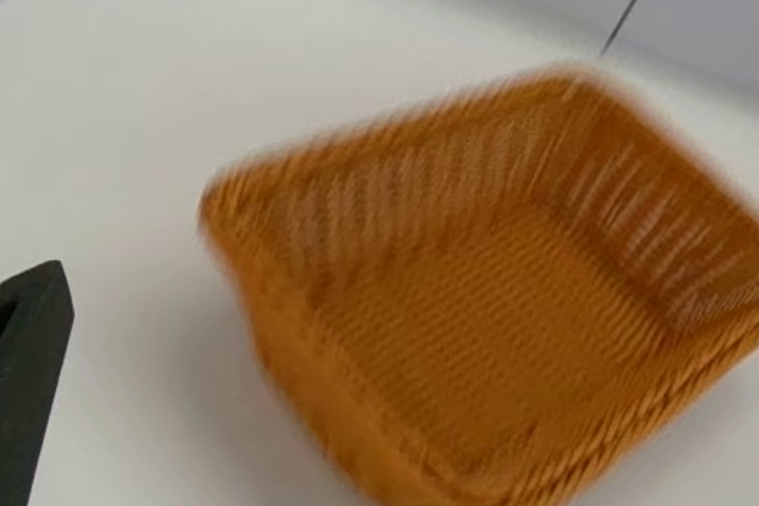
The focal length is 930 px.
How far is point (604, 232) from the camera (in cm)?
56.6
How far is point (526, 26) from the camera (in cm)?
70.7
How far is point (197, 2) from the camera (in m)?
0.600
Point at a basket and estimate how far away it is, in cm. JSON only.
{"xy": [495, 292], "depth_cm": 52.8}
